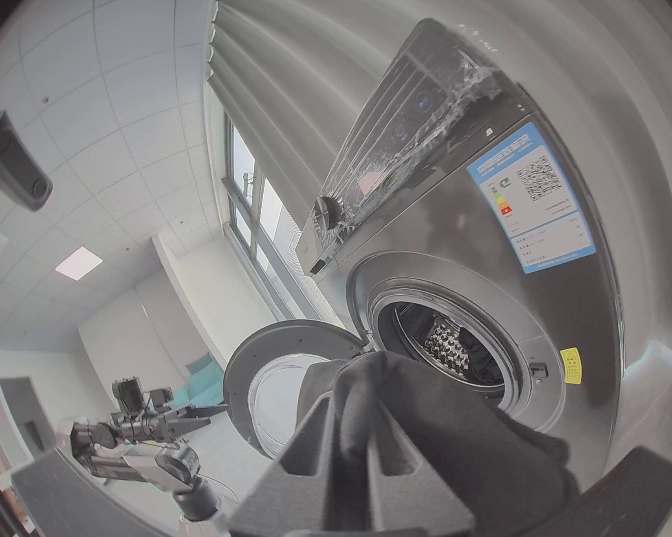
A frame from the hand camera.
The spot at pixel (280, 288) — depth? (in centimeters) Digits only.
357.9

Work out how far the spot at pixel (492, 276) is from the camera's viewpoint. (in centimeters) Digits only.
18.1

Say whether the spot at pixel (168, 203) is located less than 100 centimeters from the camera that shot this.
No

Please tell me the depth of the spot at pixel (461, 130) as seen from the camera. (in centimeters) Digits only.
13.7

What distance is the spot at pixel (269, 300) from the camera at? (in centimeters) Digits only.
374.8

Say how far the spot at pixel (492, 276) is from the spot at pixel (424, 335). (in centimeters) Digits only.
40.3

